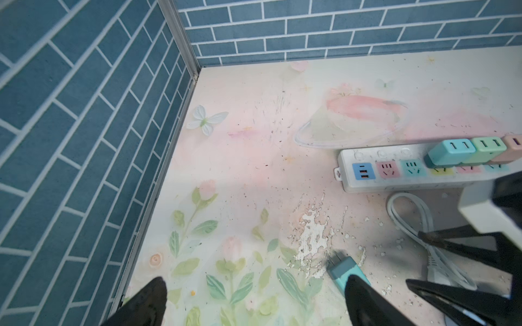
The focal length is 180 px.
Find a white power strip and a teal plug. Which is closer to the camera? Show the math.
White power strip: pixel (385, 168), depth ≈ 33.9 cm
Teal plug: pixel (343, 266), depth ≈ 28.3 cm
Comparison: 28.3 < 33.9
Answer: teal plug
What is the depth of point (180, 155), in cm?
46.3
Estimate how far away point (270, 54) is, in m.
0.582
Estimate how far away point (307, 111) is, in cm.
46.7
